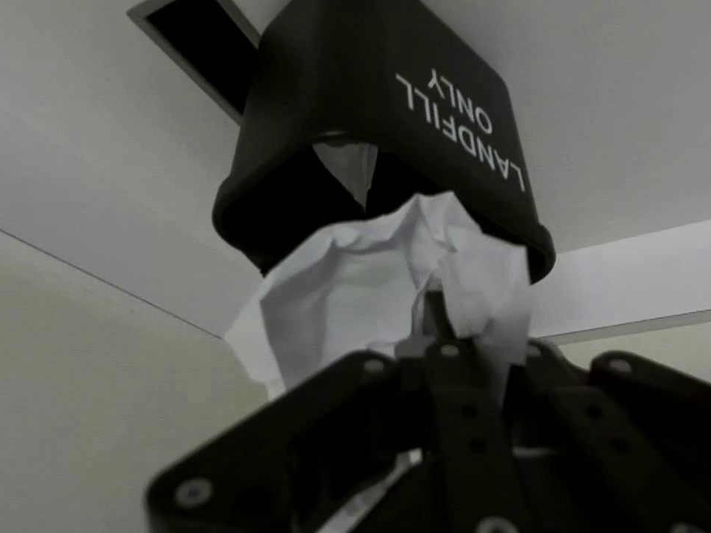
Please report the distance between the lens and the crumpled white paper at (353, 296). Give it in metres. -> 0.172
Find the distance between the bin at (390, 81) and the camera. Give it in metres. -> 0.275
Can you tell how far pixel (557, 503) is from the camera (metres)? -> 0.084
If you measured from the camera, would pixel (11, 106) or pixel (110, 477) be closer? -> pixel (11, 106)
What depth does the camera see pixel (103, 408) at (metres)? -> 0.561
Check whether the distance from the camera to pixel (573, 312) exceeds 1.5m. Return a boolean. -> false
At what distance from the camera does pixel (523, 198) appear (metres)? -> 0.326
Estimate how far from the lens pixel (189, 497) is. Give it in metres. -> 0.083
